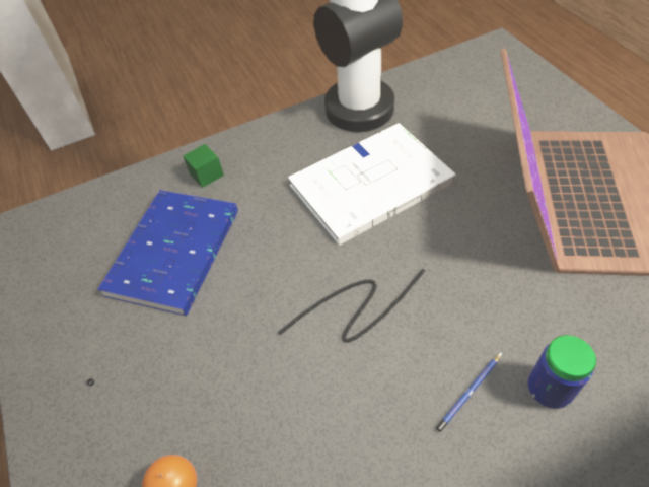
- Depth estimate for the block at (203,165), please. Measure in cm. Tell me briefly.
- Roughly 97.5cm.
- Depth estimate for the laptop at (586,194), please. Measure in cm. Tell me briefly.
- Roughly 91.6cm.
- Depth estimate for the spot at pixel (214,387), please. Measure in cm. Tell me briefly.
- Roughly 76.7cm.
